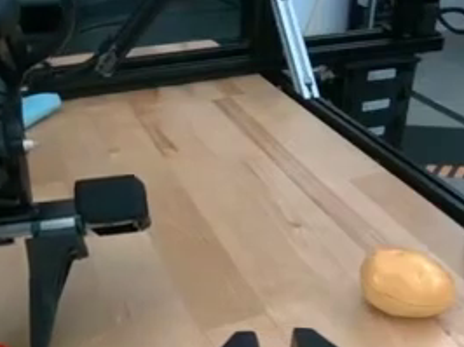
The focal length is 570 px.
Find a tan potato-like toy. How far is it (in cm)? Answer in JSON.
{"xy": [405, 283], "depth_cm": 34.1}
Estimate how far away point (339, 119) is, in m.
0.618
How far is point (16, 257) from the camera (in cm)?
41.3
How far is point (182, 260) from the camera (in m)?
0.409
